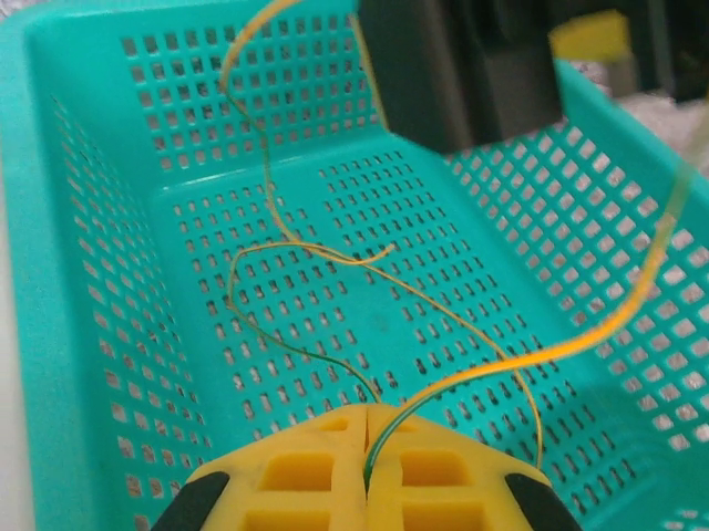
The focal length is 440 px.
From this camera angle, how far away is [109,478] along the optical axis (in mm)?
110

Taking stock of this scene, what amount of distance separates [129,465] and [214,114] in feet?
0.68

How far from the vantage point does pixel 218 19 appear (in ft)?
0.76

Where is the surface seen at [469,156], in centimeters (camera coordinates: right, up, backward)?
(7.3, 7.4, -29.1)

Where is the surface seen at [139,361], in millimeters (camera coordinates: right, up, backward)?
(-82, -35, -161)

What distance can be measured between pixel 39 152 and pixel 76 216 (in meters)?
0.03

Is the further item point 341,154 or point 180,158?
point 341,154

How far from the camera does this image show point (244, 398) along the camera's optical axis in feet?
0.69

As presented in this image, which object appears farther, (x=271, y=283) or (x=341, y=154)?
(x=341, y=154)

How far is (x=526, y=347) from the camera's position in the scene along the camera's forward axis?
0.813ft

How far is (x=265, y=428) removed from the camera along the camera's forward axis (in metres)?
0.20

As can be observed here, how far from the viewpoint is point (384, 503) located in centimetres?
5.7

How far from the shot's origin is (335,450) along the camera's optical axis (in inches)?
2.79

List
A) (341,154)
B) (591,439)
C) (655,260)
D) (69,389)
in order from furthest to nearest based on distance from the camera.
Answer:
(341,154), (591,439), (655,260), (69,389)

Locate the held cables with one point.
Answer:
(290,238)

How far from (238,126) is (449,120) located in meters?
0.21

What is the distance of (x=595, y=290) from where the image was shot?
0.23m

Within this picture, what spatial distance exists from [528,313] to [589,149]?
0.11 meters

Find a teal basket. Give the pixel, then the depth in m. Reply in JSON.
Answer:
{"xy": [67, 277], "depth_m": 0.133}
